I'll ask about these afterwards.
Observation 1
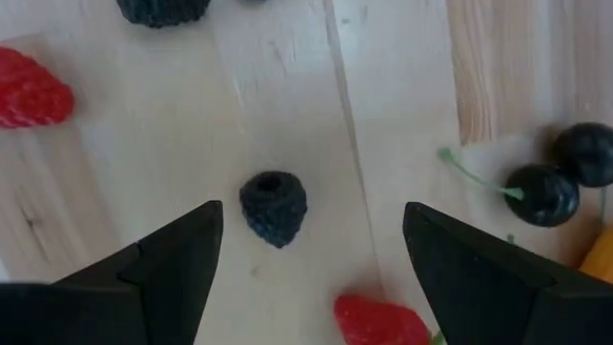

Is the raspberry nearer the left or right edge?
Left
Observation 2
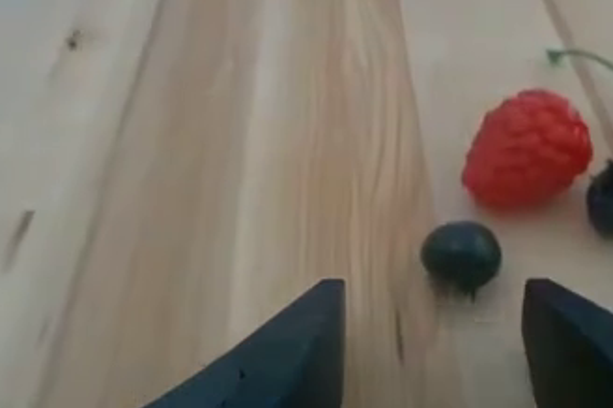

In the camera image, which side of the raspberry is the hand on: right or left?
Left
